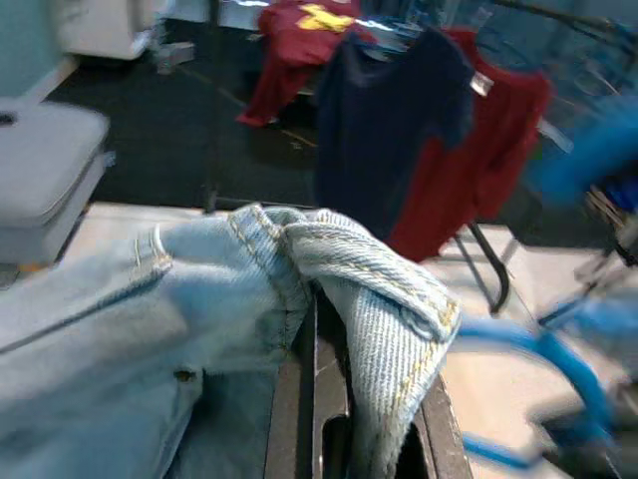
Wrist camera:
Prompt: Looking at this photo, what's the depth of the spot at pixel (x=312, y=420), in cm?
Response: 6.2 cm

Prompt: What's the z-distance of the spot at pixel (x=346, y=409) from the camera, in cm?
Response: 6.3 cm

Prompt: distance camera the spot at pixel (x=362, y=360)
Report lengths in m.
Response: 0.067 m

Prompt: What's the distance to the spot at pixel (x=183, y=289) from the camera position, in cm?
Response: 10.3 cm

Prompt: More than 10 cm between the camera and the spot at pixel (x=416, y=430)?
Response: Nope

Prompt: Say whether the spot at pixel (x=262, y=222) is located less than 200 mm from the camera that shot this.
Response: Yep

